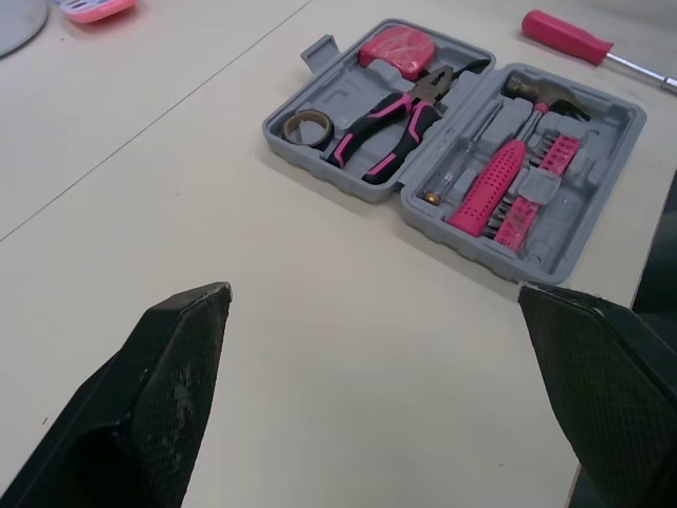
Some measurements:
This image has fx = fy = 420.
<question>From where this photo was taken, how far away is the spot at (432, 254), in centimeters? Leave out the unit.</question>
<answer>27.7</answer>
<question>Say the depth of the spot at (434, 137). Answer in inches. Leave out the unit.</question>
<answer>12.4</answer>
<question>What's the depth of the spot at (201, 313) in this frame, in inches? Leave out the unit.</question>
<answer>3.2</answer>
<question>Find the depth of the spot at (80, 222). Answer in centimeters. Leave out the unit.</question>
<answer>30.4</answer>
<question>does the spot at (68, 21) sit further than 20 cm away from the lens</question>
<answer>Yep.</answer>
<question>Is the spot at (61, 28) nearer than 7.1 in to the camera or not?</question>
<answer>Nope.</answer>
